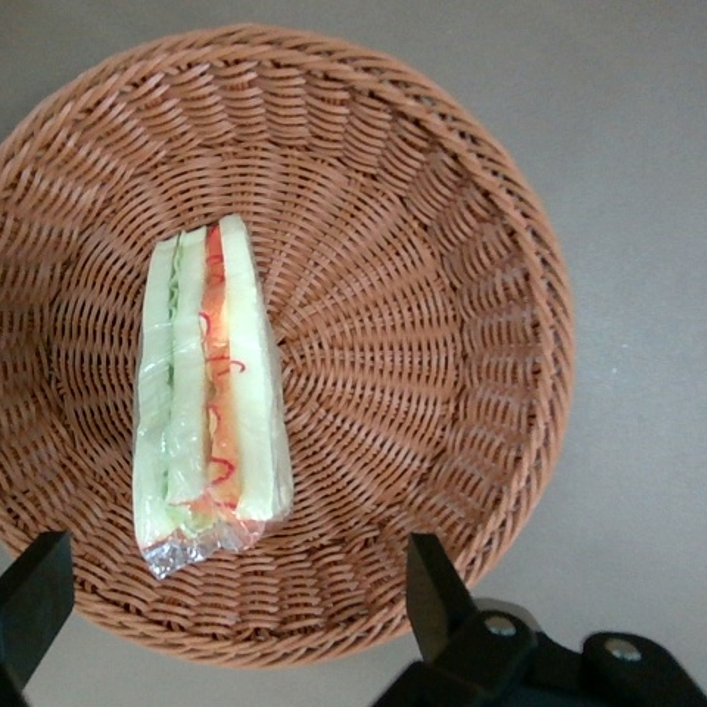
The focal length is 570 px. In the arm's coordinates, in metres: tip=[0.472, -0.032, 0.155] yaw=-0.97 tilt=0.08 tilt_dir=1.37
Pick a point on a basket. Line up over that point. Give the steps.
Basket: at (430, 192)
Spot straight below the gripper: (255, 507)
Gap right in the image ≈ 0.074 m
Gap up in the image ≈ 0.119 m
Image right, in the arm's axes = (cos(yaw), sin(yaw)) = (cos(-0.97), sin(-0.97)) = (0.565, -0.825)
Image up, in the arm's axes = (-sin(yaw), cos(yaw)) = (0.825, 0.565)
Move = gap right * image right + gap up * image up = 0.074 * (0.565, -0.825) + 0.119 * (0.825, 0.565) = (0.140, 0.006) m
Target = tip + move = (0.472, -0.032) + (0.140, 0.006) = (0.612, -0.026) m
Length of the move = sqrt(0.140^2 + 0.006^2) = 0.140 m
Already lined up (within 0.02 m)? 0.140 >= 0.02, so no
